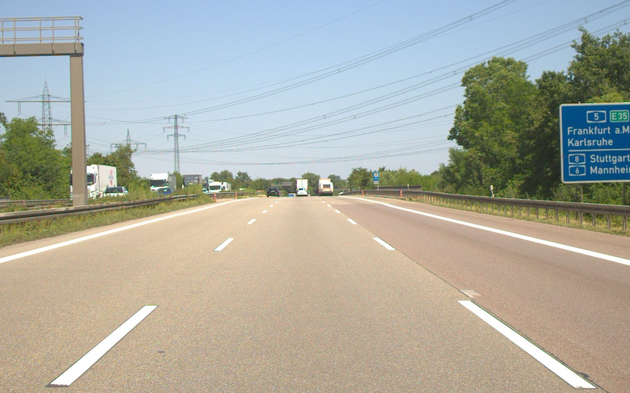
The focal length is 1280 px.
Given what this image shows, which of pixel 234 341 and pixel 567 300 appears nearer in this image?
pixel 234 341

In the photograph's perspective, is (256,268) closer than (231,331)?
No

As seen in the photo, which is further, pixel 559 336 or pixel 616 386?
pixel 559 336

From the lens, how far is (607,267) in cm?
2157

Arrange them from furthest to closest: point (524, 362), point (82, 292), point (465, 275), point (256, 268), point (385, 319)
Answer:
point (256, 268)
point (465, 275)
point (82, 292)
point (385, 319)
point (524, 362)

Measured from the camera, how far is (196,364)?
10365 mm

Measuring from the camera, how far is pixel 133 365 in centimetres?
1038

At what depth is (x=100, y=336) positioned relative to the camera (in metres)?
12.3

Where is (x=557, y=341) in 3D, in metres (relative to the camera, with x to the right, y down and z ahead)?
(2.27, 1.35, 12.01)

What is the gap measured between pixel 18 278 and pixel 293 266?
4899 millimetres

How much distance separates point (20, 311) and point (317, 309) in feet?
11.2

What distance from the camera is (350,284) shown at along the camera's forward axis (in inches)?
719

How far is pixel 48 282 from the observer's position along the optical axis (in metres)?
18.9

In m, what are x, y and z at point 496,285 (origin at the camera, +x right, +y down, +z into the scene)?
(2.56, 1.24, 18.14)

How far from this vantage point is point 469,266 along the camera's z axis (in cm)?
2211

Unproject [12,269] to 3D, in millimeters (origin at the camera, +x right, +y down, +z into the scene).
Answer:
(-5048, 1209, 21377)

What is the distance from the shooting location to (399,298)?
1608cm

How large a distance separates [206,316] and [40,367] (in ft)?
13.3

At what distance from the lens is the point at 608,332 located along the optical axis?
12543mm

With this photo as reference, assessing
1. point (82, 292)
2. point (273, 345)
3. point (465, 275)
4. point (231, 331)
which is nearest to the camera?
point (273, 345)

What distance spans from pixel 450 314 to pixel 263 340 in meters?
2.97

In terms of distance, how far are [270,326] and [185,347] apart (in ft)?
6.10

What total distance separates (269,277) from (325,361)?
30.2ft
